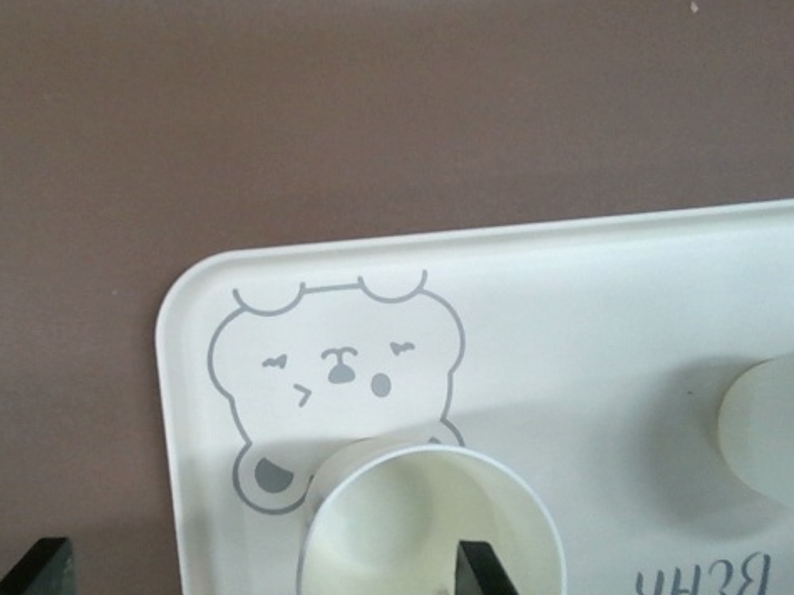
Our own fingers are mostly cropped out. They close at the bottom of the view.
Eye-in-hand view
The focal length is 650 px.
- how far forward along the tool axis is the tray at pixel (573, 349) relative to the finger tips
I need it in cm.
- The tray at pixel (573, 349): 10.9 cm.
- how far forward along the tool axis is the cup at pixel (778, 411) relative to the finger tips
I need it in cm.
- The cup at pixel (778, 411): 8.3 cm.
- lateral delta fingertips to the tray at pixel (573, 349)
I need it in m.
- Approximately 0.122 m right.
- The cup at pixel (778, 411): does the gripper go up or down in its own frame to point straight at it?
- Shift up.
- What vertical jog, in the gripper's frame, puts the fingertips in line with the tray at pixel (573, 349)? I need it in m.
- You'd move 0.045 m up.
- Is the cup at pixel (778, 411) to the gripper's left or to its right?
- From what I can see, right.
